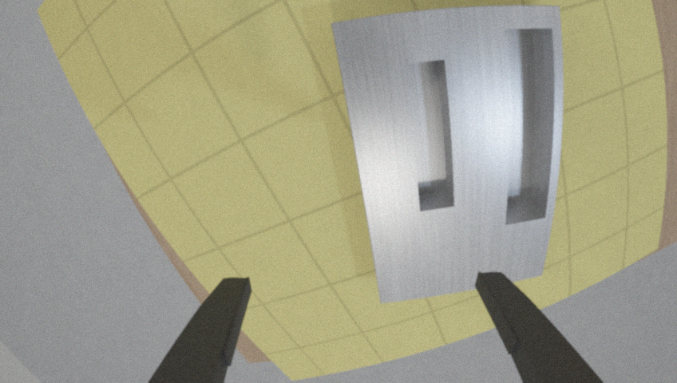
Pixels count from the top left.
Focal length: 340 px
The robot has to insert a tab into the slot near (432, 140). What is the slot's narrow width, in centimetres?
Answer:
1.9 cm.
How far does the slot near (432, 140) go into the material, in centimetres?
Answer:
1.8 cm.
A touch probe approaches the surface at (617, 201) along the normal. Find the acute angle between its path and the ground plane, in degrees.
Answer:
90°.
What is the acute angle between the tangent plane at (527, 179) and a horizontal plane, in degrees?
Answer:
1°.
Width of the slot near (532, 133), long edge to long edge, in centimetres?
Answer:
2.7 cm.
